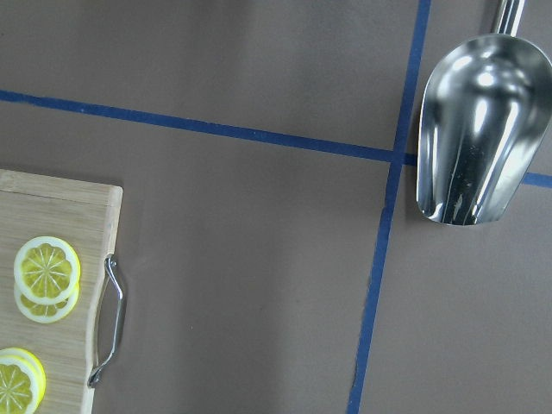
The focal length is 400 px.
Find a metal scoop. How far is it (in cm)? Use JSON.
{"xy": [487, 95], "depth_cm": 30.4}
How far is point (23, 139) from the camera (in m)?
0.371
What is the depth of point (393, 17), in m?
0.346
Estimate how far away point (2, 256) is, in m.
0.353
